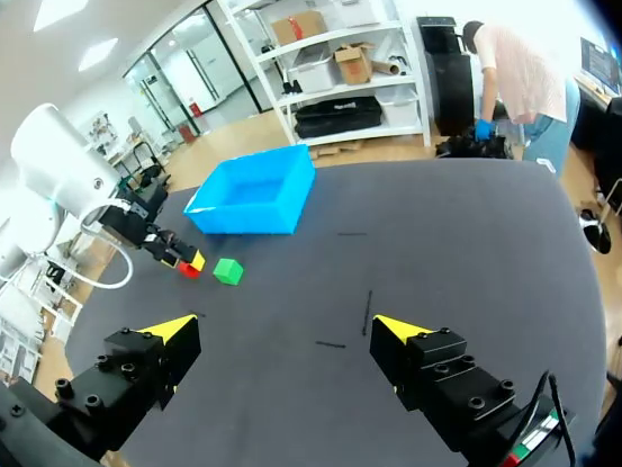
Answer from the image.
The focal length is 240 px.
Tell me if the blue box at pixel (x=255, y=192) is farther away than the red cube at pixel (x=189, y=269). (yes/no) yes
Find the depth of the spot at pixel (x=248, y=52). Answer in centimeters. about 134.8 cm
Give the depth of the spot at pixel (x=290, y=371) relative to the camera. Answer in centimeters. about 24.2 cm
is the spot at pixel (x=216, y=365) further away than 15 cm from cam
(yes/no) yes
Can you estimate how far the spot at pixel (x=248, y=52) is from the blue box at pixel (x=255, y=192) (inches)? about 61.1 in
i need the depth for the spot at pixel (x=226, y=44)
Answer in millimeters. about 2535 mm
